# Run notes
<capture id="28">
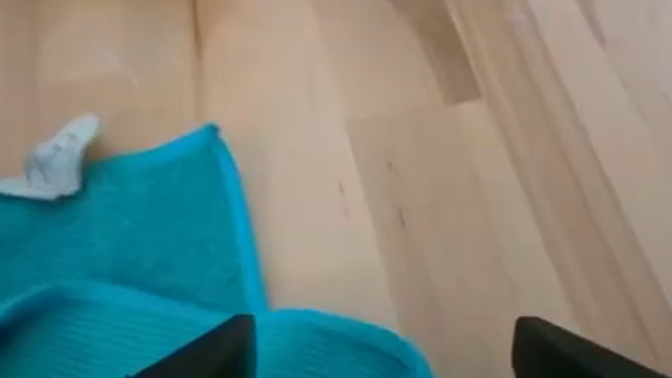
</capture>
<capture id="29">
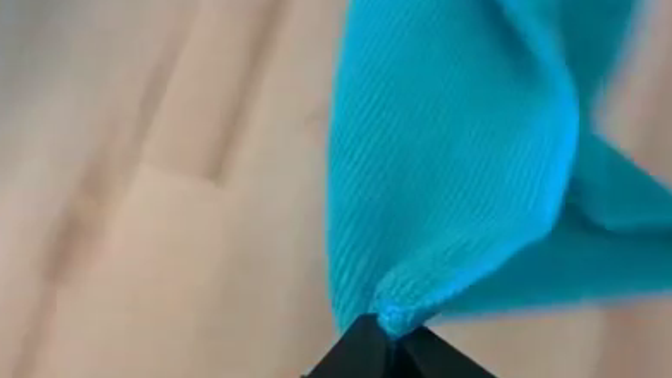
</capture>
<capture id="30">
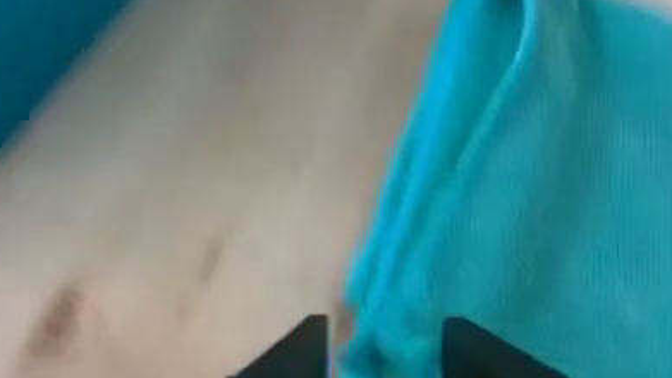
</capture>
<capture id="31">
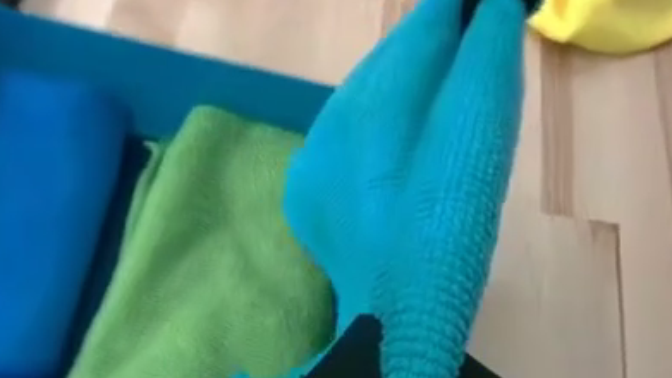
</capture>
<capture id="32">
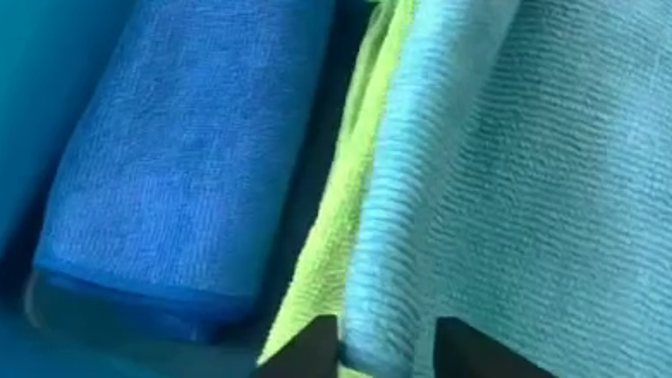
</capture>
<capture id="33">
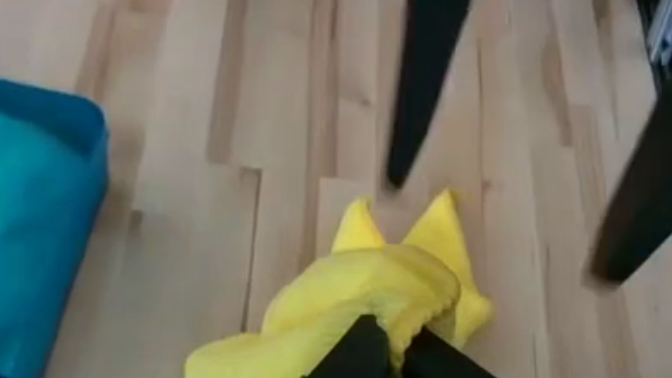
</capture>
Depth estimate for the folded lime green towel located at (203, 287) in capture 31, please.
roughly 0.242 metres
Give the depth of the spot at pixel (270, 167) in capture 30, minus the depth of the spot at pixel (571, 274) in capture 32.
0.027 metres
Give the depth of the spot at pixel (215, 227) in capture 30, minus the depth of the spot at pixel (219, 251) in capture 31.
-0.107 metres
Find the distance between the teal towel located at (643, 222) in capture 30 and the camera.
roughly 0.144 metres
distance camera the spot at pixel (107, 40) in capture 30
roughly 0.171 metres
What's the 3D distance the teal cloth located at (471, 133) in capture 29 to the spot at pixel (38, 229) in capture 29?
roughly 0.198 metres
